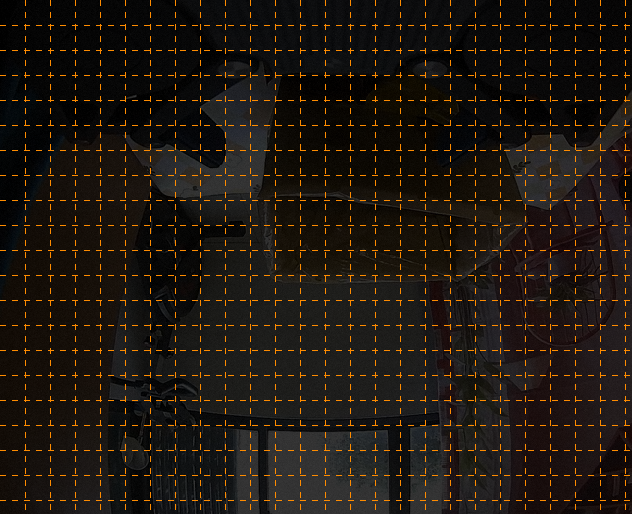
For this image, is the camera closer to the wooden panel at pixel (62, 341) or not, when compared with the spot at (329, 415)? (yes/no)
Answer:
Yes.
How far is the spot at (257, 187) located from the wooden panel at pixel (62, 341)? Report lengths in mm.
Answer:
About 462 millimeters.
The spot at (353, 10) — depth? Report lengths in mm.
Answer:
Maybe 40 millimeters.
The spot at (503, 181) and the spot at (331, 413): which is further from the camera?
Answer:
the spot at (331, 413)
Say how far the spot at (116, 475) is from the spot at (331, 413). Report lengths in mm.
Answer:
My estimate is 1292 millimeters.
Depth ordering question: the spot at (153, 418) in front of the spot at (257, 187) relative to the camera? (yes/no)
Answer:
No.
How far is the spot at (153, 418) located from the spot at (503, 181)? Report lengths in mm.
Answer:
That's roughly 1623 millimeters.
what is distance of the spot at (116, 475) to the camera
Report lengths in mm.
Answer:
Its depth is about 1299 millimeters.
